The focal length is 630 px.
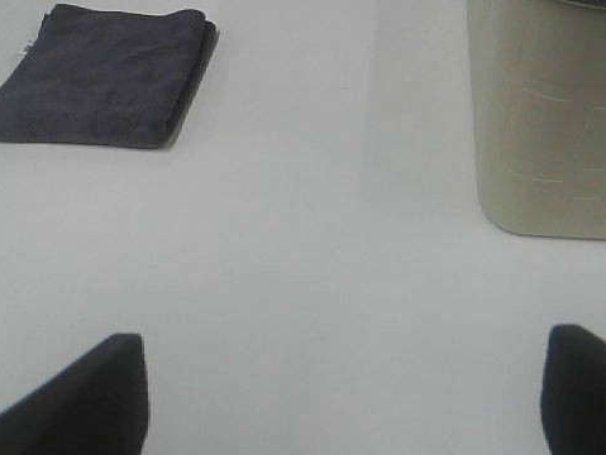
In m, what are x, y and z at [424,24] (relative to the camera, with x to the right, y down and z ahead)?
(0.117, -0.195, 0.600)

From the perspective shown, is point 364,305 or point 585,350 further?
point 364,305

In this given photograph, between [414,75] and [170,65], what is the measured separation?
0.212m

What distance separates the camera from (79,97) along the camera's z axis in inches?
20.92

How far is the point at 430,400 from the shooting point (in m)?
0.369

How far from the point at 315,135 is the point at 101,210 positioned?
17.3 centimetres

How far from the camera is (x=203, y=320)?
413 millimetres

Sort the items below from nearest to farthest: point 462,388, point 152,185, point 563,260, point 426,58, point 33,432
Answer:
point 33,432
point 462,388
point 563,260
point 152,185
point 426,58

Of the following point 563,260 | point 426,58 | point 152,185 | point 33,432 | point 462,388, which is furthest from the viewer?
point 426,58

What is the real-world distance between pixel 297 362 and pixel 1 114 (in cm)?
32.6

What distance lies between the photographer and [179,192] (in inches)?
19.01

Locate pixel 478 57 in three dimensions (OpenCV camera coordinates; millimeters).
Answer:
(130, -126, 459)

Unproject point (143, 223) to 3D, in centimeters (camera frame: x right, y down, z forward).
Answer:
(-11.5, -0.3, 46.7)

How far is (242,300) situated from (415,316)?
114 millimetres

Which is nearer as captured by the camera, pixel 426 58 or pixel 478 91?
pixel 478 91

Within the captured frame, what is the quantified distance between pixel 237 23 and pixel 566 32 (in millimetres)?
385

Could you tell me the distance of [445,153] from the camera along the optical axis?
0.492 metres

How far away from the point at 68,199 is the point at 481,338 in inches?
12.35

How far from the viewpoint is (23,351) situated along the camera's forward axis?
408mm

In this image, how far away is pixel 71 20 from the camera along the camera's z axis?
0.591m

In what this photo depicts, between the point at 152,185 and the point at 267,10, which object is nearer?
the point at 152,185

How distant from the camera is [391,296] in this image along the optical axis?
1.361ft

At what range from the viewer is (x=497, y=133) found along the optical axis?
382 millimetres
